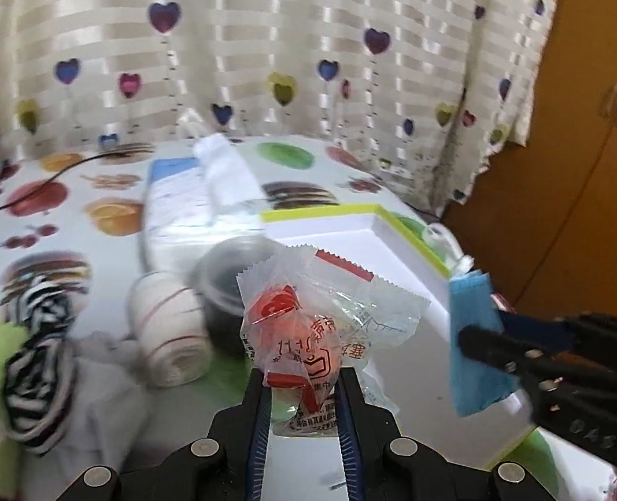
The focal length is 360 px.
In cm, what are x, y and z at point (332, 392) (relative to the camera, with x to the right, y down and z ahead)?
(0.8, 4.6, 11.0)

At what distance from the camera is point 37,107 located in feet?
1.474

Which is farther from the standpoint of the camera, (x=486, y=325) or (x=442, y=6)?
(x=442, y=6)

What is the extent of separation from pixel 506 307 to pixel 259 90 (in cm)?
60.0

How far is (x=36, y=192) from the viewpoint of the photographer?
35.7 cm

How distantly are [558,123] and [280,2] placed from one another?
76.8 cm

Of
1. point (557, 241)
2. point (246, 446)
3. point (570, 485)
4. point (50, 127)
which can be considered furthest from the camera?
point (557, 241)

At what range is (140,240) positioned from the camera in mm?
320

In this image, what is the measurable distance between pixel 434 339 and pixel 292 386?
0.219 meters

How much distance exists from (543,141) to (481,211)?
12.31 inches

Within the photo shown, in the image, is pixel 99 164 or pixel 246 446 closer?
pixel 246 446

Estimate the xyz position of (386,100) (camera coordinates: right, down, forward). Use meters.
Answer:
(0.191, -0.372, 0.808)

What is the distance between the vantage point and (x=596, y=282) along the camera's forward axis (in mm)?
717

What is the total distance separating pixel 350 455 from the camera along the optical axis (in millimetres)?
82

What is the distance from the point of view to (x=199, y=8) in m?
0.512

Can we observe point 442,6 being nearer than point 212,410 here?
No

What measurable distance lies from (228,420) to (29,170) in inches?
20.89

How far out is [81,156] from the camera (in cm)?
45.0

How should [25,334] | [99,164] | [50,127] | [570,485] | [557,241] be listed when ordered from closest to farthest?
[25,334]
[570,485]
[99,164]
[50,127]
[557,241]

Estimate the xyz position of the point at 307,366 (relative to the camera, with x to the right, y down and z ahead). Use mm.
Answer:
(0, 36, 107)

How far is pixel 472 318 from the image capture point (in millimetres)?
176

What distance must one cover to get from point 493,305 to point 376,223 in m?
0.232

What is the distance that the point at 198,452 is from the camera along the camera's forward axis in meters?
0.071
